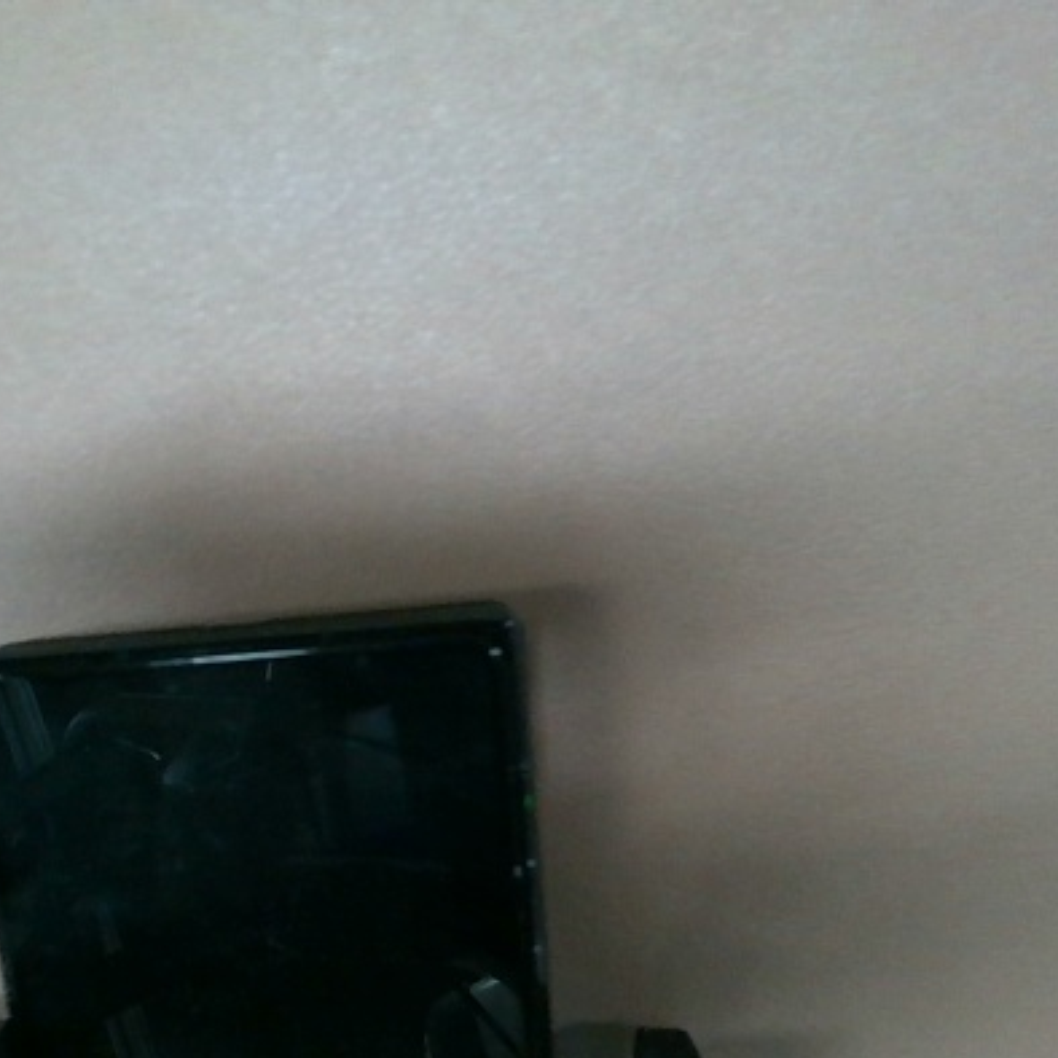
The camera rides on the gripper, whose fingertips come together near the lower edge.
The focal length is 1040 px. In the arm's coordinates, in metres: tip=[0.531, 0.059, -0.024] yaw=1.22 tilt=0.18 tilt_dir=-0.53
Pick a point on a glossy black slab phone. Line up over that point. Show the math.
Glossy black slab phone: at (267, 917)
Spot straight below the gripper: (329, 1049)
Error right in the picture ≈ -0.003 m
Error up in the picture ≈ 0.038 m
Picture right, in the arm's axes = (cos(yaw), sin(yaw)) = (cos(1.22), sin(1.22)) = (0.344, 0.939)
Picture up, in the arm's axes = (-sin(yaw), cos(yaw)) = (-0.939, 0.344)
Move = error right * picture right + error up * picture up = -0.003 * (0.344, 0.939) + 0.038 * (-0.939, 0.344) = (-0.037, 0.010) m
Target = tip + move = (0.531, 0.059) + (-0.037, 0.010) = (0.494, 0.069) m
Length of the move = sqrt((-0.037)^2 + 0.010^2) = 0.038 m
Already lined up (within 0.02 m)? 0.038 >= 0.02, so no
